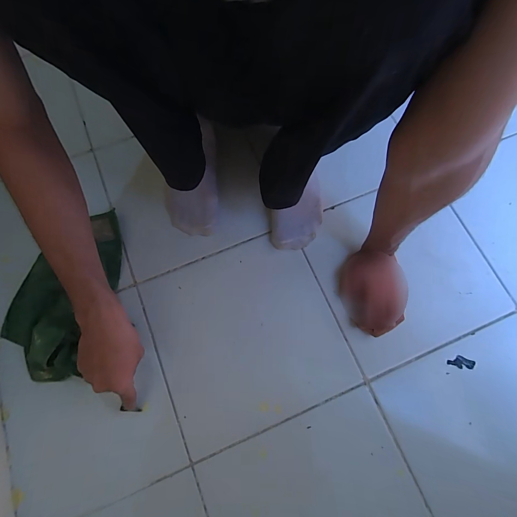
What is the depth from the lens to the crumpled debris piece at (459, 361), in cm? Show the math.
Opposite edges: (447, 359), (473, 368)
True size parallel to the image plane ≈ 4.5 cm
Size in pixels = √((473 - 447)² + (368 - 359)²) = 28 px
Focal length ≈ 300 px
Depth = focal length · true size / size in pixels = 300 · 4.5 / 28 = 48.2 cm
